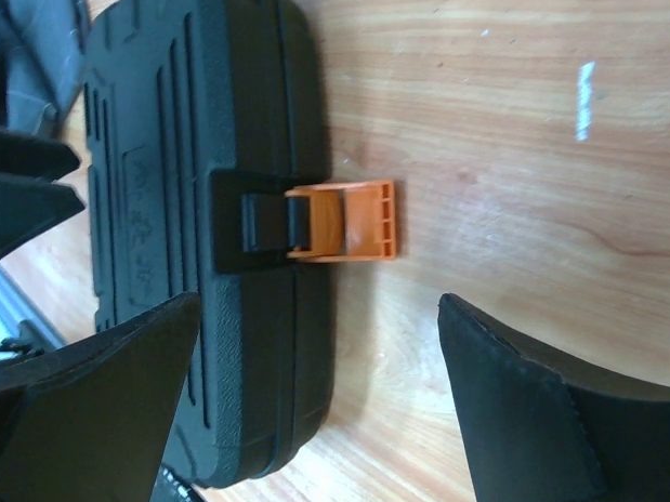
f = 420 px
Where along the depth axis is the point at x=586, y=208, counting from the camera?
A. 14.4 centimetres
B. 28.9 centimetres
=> A
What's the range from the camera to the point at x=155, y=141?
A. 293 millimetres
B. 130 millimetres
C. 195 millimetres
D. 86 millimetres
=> C
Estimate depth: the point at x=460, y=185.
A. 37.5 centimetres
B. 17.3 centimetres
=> B
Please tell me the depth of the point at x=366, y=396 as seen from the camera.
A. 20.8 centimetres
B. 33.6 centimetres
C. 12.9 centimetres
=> A
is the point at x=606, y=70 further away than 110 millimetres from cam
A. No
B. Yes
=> B
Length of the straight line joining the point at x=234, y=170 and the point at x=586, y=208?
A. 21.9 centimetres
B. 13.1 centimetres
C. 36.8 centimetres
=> B
